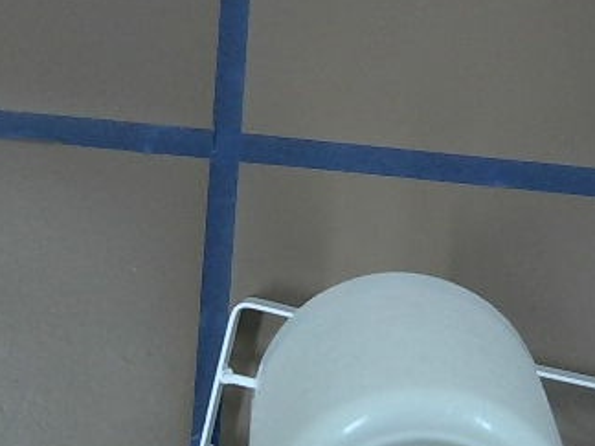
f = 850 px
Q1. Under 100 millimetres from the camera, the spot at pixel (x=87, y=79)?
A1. nope

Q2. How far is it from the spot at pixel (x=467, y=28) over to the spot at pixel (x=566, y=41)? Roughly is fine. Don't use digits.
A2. thirty-four millimetres

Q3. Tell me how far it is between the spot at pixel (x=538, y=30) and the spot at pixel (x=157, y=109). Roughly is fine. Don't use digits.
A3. one hundred thirty-two millimetres

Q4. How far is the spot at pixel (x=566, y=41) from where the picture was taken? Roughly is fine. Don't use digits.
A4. two hundred eighty-seven millimetres

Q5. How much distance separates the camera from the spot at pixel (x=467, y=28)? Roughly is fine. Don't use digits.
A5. two hundred ninety millimetres

